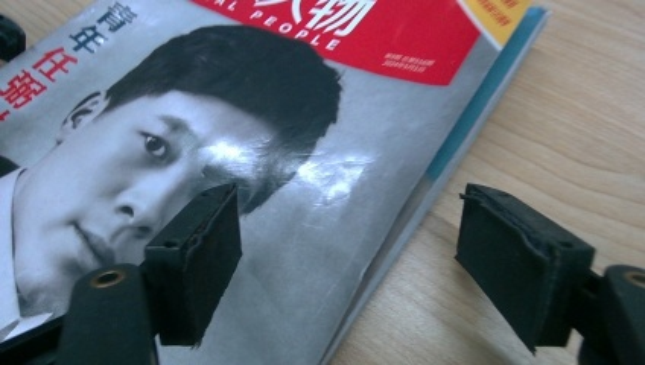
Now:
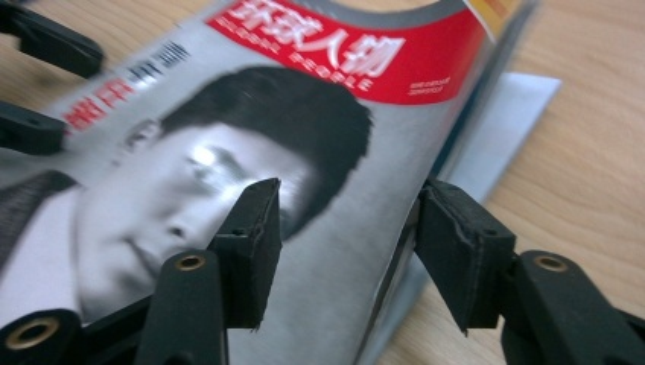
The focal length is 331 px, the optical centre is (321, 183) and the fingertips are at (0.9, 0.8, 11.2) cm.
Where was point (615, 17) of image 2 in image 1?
out of view
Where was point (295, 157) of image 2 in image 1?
[257, 122]
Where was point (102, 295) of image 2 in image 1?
[43, 284]
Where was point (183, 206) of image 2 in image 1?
[133, 181]
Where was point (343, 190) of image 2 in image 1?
[310, 159]
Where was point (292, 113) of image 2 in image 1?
[252, 75]
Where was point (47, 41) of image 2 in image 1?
out of view
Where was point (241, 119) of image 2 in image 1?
[196, 84]
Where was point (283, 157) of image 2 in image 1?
[244, 122]
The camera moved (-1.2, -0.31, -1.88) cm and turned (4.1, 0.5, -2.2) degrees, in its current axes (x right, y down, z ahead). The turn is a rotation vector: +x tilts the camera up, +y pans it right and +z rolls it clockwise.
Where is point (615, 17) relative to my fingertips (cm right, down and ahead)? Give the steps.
Match in image 1: out of view, so can't triangulate
Depth by eye ≈ 19.3 cm
Right of the camera ≈ 17.3 cm
Down from the camera ≈ -9.7 cm
Offset = (right, down, depth) - fingertips = (17.3, -9.7, 19.3) - (0.9, 0.8, 11.2) = (16.4, -10.5, 8.1) cm
Between the fingers? no
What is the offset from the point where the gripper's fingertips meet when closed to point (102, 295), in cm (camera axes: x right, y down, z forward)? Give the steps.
Match in image 1: (43, 284)
Lens distortion: small
Without the rotation = (43, 284) rotated by (-4.1, -0.5, 2.2) degrees = (27, 300)
Disparity in x = 27 - 102 = -75 px
Pixels from centre = 27 - 321 = -294 px
Depth = (focal length · move right - pixels from centre · move ahead) / disparity = (331 · (-1.2) - (-294) · (-1.88)) / (-75) = (-397.2 - 552.72) / (-75) = -949.92 / (-75) = 12.7 cm
Right of the camera = (x - centre x) · depth / focal length = (102 - 321) · 12.7 / 331 = -8.4 cm
Down from the camera = (y - centre y) · depth / focal length = (295 - 183) · 12.7 / 331 = 4.3 cm
Offset = (right, down, depth) - fingertips = (-8.4, 4.3, 12.7) - (0.9, 0.8, 11.2) = (-9.3, 3.5, 1.5) cm
Between the fingers? no
